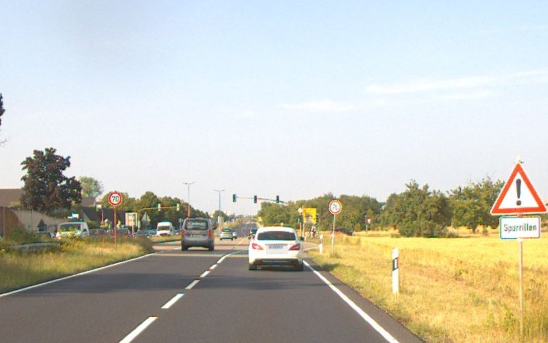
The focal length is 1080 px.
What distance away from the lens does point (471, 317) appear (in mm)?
18418

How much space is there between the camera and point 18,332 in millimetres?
15061

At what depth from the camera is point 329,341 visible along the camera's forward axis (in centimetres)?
1447

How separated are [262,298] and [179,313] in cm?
430

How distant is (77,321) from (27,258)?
18.1 meters

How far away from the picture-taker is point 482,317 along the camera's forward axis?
1822 centimetres

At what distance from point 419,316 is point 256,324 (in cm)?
328

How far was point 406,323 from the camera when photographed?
17300 millimetres

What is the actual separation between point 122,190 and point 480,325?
112ft

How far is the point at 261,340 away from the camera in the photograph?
14.3 m

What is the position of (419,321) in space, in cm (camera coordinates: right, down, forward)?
(227, 221, 1673)

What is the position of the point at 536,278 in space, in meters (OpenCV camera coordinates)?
(6.71, 2.60, 27.50)

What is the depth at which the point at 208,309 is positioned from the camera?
19.5 meters

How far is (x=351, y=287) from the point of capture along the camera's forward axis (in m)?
27.0

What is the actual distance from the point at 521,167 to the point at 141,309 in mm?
7325

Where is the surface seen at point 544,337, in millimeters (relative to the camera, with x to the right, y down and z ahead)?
(3876, 2263, 15313)

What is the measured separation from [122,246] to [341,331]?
126 ft

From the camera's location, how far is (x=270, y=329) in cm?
1601
